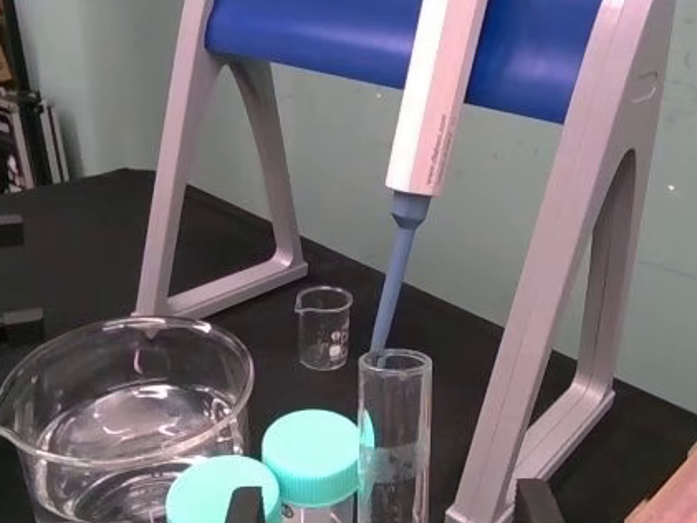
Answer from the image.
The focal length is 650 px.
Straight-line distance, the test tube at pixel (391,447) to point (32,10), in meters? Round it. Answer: ~1.76 meters
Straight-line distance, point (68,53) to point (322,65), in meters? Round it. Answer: ~1.36 meters
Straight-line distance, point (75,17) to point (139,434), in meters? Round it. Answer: ~1.42 meters
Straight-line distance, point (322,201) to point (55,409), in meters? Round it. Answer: ~0.80 meters
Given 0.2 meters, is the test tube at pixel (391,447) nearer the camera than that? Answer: yes
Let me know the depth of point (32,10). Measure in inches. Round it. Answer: ~62 inches
